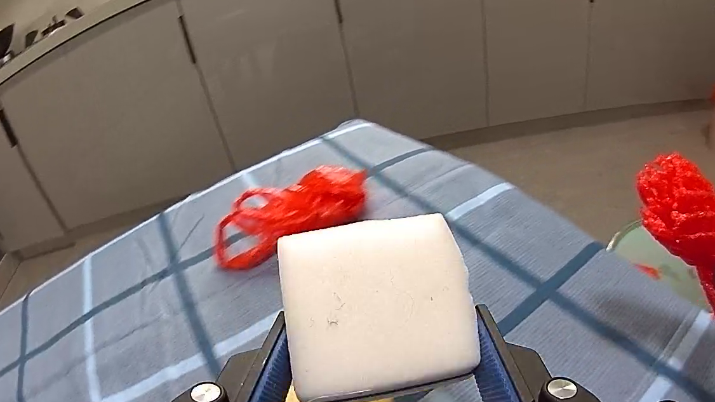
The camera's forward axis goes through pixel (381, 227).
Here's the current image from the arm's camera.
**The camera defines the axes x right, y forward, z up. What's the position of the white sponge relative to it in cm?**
0.0, 11.0, -2.3

